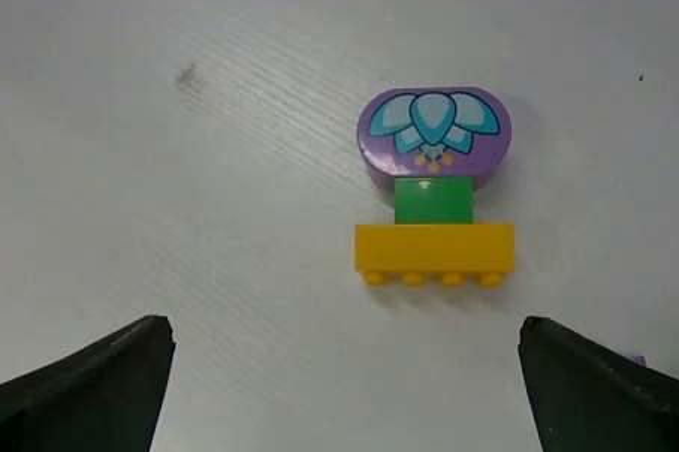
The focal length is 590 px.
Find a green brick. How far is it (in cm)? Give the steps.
Position in the image: (422, 199)
Edge pixels: (395, 201), (471, 199)
Apparent size = √((471 − 395)² + (201 − 199)²) = 76 px
Actual size ≈ 3.0 cm
Depth = focal length × actual size / apparent size = 590 × 3.0 / 76 = 23.3 cm
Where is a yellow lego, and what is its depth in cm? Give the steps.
Position in the image: (409, 252)
Edge pixels: (355, 255), (513, 255)
Apparent size = 513 − 355 = 158 px
Actual size ≈ 6.2 cm
Depth = focal length × actual size / apparent size = 590 × 6.2 / 158 = 23.2 cm
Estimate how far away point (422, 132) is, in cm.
23.8
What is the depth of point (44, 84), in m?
0.301
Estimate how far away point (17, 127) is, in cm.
30.0
